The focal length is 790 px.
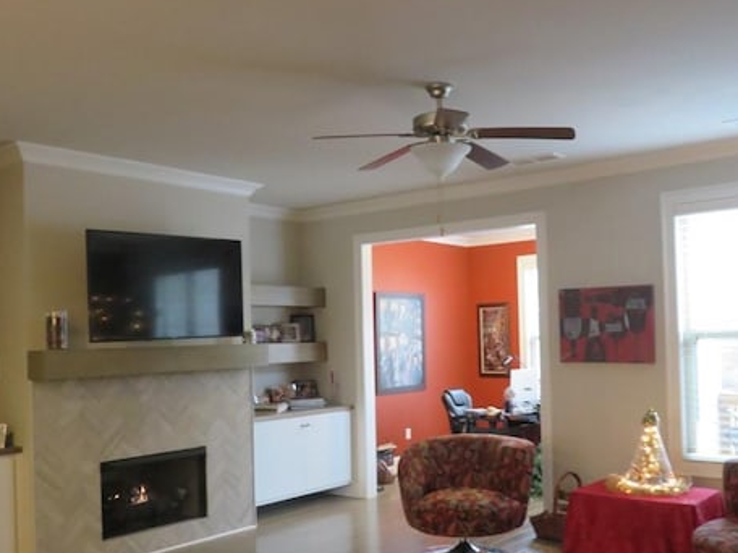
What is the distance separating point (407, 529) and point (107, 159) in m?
3.26

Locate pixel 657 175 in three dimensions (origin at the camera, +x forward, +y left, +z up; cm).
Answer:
(527, -190, 66)

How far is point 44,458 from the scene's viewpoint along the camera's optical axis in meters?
4.58

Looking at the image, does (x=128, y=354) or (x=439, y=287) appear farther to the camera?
(x=439, y=287)

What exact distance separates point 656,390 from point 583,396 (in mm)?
506

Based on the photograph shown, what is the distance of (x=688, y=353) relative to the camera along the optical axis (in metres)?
5.16

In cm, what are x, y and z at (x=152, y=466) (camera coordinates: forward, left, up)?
(526, 146, -128)

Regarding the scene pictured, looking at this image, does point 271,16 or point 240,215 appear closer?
point 271,16

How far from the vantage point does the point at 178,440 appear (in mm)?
5308

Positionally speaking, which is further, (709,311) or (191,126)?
(709,311)

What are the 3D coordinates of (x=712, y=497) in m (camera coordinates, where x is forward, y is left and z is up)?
(4.42, -1.93, -1.24)

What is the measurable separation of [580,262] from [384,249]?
3.11 m

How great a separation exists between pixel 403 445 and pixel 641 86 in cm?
542

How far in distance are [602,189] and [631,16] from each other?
2.63 metres

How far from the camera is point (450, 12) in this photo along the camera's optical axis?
2.89 m

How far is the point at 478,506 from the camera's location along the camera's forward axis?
4518 mm

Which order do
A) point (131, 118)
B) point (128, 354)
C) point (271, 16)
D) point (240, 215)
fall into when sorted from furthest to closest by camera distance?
point (240, 215)
point (128, 354)
point (131, 118)
point (271, 16)

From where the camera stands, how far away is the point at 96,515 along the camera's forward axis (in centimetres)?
482

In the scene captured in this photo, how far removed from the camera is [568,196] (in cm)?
566

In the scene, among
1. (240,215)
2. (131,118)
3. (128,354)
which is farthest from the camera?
(240,215)

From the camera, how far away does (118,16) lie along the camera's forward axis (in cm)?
285

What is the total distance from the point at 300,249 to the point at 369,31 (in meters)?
4.38

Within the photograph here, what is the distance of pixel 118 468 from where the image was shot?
16.5ft
